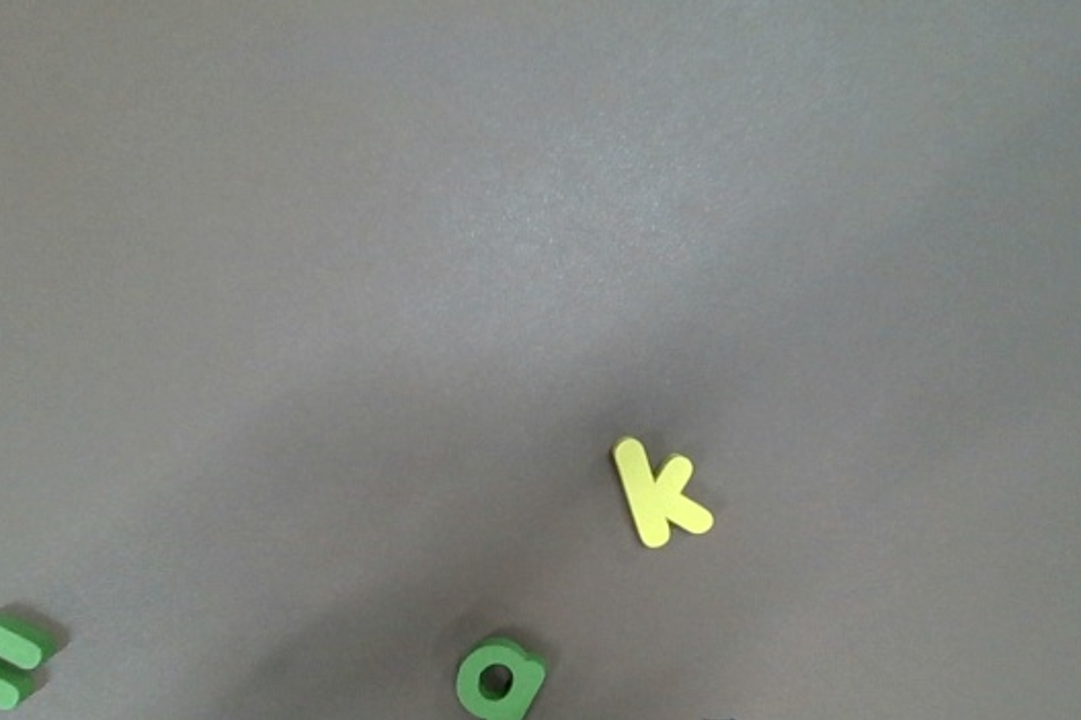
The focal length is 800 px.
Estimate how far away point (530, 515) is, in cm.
24.2
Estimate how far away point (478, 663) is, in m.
0.238
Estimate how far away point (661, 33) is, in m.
0.227
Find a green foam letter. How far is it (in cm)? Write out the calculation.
Position in the image: (501, 700)
Edge pixels: (458, 673), (526, 712)
Size in pixels = sqrt((526 - 458)**2 + (712 - 673)**2) = 78 px
Actual size ~ 2.4 cm
Distance = focal length * actual size / size in pixels = 800 * 2.4 / 78 = 24.6 cm
